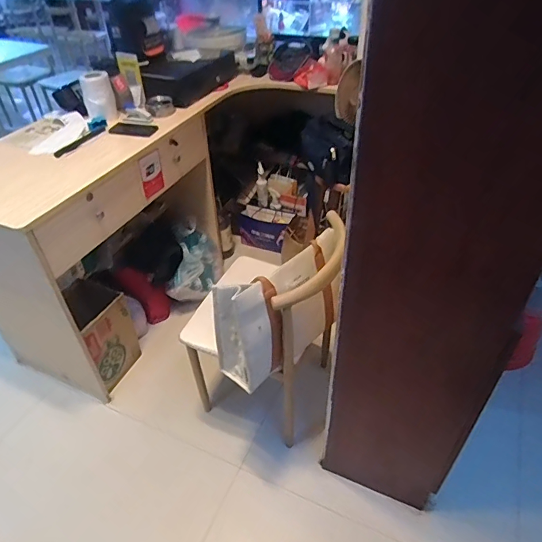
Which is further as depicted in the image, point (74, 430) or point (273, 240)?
point (273, 240)

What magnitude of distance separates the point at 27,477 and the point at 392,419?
1038 millimetres

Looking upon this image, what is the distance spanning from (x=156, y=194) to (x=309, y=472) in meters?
0.974

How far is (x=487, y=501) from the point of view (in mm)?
1183

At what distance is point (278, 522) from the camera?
1186 millimetres

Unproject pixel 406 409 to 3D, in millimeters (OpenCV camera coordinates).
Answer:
(353, 361, 1135)

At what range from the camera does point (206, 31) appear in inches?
68.39

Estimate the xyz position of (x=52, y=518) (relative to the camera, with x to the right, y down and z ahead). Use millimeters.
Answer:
(-576, 652, 1130)

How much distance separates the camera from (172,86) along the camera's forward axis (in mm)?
1499

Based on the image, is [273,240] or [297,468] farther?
[273,240]

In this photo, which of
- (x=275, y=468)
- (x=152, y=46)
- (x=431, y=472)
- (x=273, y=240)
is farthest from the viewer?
(x=273, y=240)

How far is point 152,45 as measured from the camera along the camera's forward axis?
59.51 inches

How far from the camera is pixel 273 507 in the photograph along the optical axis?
1208mm

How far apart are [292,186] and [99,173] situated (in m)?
1.063

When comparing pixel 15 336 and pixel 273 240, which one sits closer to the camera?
pixel 15 336

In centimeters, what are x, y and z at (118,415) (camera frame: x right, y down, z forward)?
(-49.7, 46.9, 139.2)

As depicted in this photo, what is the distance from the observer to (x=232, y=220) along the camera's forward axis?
6.499 ft

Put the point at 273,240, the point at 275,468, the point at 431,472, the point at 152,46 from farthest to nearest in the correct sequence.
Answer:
1. the point at 273,240
2. the point at 152,46
3. the point at 275,468
4. the point at 431,472

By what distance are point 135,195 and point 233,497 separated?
923mm

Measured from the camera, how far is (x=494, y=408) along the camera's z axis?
4.603ft

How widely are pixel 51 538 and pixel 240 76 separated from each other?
1.600m

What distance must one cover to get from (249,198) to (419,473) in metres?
1.286

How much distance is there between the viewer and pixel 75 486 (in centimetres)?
116.3
